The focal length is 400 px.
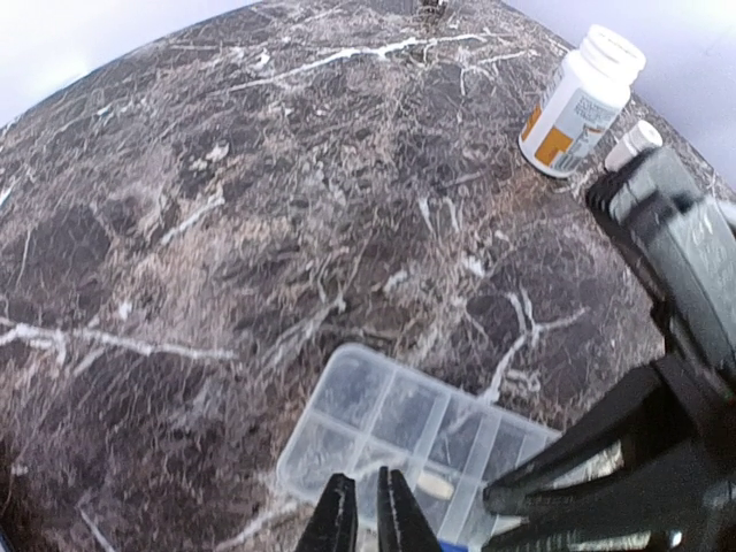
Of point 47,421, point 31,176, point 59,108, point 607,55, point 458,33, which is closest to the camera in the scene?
point 47,421

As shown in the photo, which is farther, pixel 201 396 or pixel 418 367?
pixel 418 367

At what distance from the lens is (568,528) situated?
3.44 inches

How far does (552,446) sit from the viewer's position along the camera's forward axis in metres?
0.119

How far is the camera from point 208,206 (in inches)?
7.99

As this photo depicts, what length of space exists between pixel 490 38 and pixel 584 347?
32.7 centimetres

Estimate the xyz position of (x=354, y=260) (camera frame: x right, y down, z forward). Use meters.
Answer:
(-0.002, -0.009, 0.201)

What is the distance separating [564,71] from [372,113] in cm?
13.2

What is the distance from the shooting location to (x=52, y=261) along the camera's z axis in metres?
0.173

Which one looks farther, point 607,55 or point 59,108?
point 59,108

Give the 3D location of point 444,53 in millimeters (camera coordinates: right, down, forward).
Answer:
(78, -203, 313)

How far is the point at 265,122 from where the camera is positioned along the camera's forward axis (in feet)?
0.782

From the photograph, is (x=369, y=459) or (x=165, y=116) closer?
(x=369, y=459)

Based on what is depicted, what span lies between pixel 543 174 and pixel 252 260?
0.676 ft

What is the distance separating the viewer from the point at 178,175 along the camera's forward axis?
0.210m

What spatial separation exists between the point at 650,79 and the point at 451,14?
0.295m

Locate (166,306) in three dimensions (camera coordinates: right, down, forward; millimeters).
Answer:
(-92, 14, 174)

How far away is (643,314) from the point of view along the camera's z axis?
0.214 meters

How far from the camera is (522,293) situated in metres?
0.206

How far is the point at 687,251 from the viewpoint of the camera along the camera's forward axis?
0.202 feet

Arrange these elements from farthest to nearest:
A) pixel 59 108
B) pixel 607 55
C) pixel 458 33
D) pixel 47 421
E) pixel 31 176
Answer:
1. pixel 458 33
2. pixel 59 108
3. pixel 31 176
4. pixel 607 55
5. pixel 47 421

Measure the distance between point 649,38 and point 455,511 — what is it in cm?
57.5

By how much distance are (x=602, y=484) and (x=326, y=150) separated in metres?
0.228
